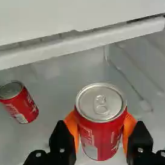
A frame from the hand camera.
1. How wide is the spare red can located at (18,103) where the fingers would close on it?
Approximately 61mm.
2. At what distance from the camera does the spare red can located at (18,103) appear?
Approximately 309mm.
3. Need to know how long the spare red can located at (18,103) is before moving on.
Approximately 105mm.
